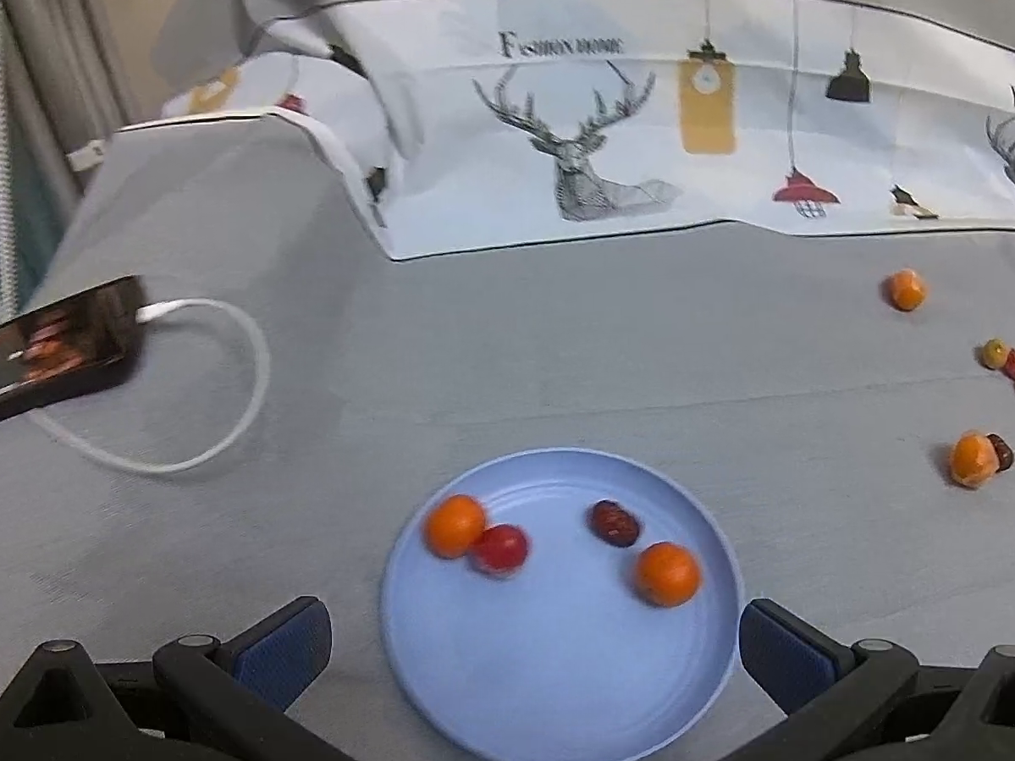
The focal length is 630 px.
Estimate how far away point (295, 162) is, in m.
0.424
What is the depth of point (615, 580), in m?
0.360
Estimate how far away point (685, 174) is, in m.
0.605
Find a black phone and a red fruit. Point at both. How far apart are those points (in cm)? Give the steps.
Black phone: at (61, 350), depth ≈ 25.3 cm
Red fruit: at (499, 553), depth ≈ 34.7 cm
Offset across the image ≈ 24.9 cm
Depth offset = 34.7 - 25.3 = 9.4 cm
Distance = sqrt(offset across the image^2 + depth offset^2) = sqrt(24.9^2 + 9.4^2) = 26.6 cm
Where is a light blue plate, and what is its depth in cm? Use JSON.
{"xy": [546, 671], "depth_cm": 32.8}
